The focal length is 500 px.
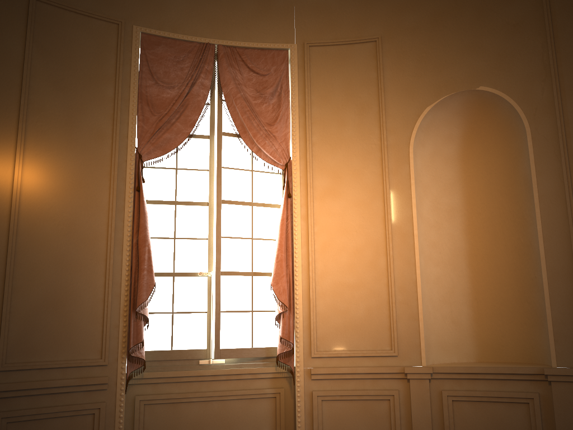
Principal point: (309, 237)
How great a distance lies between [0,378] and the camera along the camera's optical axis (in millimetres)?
3313

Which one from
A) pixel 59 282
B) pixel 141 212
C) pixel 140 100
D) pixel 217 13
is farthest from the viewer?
pixel 217 13

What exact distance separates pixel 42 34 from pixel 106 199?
135cm

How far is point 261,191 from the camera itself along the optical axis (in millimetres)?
4468

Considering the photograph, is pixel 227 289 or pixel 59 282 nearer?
pixel 59 282

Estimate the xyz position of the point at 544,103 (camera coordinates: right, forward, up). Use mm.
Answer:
(1824, 3856, 1041)

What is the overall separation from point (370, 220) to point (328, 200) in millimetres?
405

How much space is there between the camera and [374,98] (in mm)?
4398

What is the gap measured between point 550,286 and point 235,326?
2.48 m

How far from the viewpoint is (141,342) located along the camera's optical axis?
12.3ft

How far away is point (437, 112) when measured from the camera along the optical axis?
436 centimetres

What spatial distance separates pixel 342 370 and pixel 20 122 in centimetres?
306

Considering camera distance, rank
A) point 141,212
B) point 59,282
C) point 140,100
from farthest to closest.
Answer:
point 140,100 → point 141,212 → point 59,282

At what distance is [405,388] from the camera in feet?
12.9

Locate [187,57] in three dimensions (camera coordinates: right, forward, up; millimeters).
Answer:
(-1071, 4366, 1583)

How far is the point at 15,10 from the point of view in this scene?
12.2 feet

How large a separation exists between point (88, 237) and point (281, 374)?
191 cm

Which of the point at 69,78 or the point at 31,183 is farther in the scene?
the point at 69,78

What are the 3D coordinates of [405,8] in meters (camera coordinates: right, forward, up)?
(0.87, 4.48, 2.07)

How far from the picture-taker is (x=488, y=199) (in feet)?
14.4

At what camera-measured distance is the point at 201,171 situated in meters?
4.41

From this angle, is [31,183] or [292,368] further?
[292,368]

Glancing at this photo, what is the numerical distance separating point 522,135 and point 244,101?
7.79 feet
